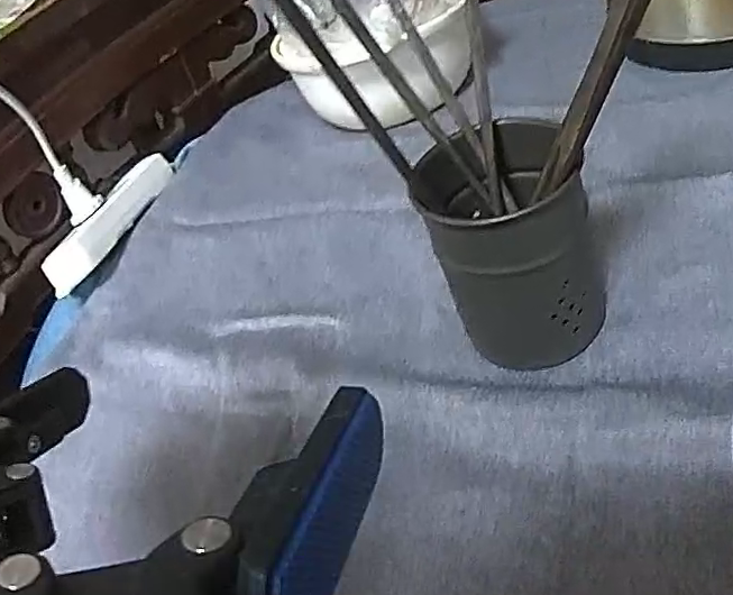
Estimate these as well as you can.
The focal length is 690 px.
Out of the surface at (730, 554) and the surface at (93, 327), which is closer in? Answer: the surface at (730, 554)
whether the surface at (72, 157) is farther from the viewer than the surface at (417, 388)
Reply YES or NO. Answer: YES
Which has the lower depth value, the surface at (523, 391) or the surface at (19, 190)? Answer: the surface at (523, 391)
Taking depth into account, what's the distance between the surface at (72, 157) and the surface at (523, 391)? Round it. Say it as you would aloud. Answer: forty-seven centimetres
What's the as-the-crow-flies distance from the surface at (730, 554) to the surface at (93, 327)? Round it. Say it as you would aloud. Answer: forty-five centimetres
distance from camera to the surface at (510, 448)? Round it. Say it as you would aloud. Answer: thirty-one centimetres
